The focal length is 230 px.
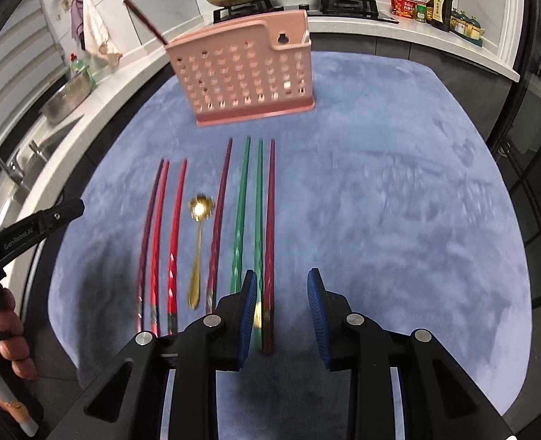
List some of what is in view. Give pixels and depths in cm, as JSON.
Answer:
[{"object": "gold spoon", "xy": [200, 209], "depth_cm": 23.4}, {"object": "pink perforated holder", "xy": [242, 80], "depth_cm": 26.0}]

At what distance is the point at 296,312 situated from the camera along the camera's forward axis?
0.18m

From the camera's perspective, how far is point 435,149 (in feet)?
0.77

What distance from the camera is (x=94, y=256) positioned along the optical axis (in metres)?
0.25

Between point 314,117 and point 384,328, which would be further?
point 314,117

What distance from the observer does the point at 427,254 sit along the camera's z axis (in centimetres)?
17.6

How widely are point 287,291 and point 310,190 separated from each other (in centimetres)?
10.6

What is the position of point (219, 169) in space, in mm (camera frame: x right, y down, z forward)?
(-62, -61, 272)

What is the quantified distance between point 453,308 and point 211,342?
7.99 inches

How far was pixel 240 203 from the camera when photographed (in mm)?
237

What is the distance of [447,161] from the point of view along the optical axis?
0.730 feet

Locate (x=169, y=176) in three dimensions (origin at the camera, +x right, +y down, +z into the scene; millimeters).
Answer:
(-137, -58, 286)

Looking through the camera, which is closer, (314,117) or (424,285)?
(424,285)

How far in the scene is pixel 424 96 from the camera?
29.7 centimetres

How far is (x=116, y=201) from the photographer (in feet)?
0.95

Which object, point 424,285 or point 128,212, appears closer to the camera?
point 424,285

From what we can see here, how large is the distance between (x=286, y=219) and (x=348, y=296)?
94mm

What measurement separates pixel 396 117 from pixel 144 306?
0.41 m
